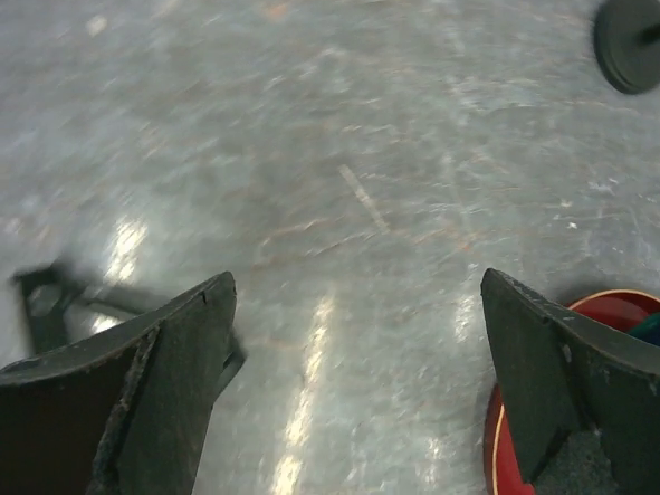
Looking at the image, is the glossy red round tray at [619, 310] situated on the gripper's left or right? right
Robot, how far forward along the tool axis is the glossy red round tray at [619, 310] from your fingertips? 14.9 cm
